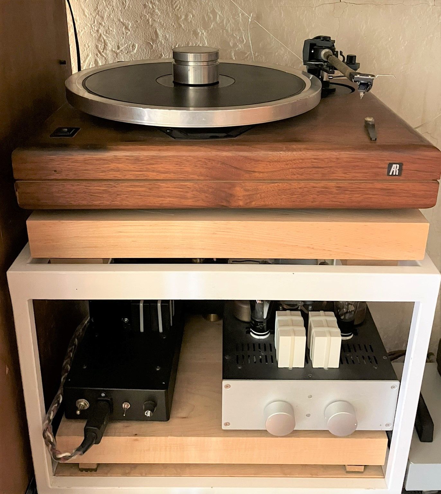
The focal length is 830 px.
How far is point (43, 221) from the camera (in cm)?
95.0
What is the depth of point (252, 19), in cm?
126.3
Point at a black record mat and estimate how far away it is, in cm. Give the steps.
Position in the image: (182, 95)
Edges: (83, 85), (304, 87)
Span in pixels = √((304 - 83)² + (87 - 85)²) = 221 px
Actual span ≈ 27.7 cm
Depth = focal length × actual span / span in pixels = 830 × 27.7 / 221 = 104.0 cm
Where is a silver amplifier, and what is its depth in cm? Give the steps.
Position in the image: (306, 385)
Edges: (223, 379), (397, 391)
Span in pixels = √((397 - 223)² + (391 - 379)²) = 174 px
Actual span ≈ 22.2 cm
Depth = focal length × actual span / span in pixels = 830 × 22.2 / 174 = 105.9 cm
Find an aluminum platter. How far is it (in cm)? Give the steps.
Position in the image: (192, 102)
Edges: (67, 92), (319, 96)
Span in pixels = √((319 - 67)² + (96 - 92)²) = 252 px
Actual span ≈ 30.2 cm
Depth = focal length × actual span / span in pixels = 830 × 30.2 / 252 = 99.5 cm
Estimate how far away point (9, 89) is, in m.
1.00
